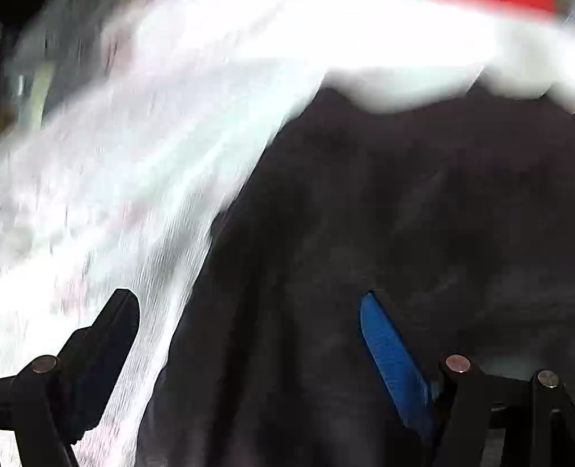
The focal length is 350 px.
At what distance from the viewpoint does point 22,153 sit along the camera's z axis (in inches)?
13.13

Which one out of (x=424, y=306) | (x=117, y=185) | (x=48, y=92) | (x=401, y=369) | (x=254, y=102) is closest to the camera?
(x=401, y=369)

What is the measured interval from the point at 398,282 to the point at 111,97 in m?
0.399

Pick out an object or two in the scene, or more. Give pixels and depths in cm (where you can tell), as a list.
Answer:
- dark garment (476, 266)
- white bed (68, 209): 26.0 cm

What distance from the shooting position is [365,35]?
0.385m

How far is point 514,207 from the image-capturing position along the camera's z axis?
0.151 meters

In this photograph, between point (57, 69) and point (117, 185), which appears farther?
point (57, 69)

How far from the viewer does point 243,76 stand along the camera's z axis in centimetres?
34.2

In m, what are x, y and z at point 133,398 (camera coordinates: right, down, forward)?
(-0.082, 0.094, 0.164)

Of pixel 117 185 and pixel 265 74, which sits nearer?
pixel 117 185

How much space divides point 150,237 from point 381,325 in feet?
0.574

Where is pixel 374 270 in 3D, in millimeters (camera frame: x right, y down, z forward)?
(37, 16, 146)

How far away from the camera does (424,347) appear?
8.3 cm

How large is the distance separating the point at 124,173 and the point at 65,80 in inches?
9.78

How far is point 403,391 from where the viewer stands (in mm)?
80

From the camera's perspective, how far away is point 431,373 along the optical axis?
0.245 feet

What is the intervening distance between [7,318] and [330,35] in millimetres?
465

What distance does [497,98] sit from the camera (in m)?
0.238
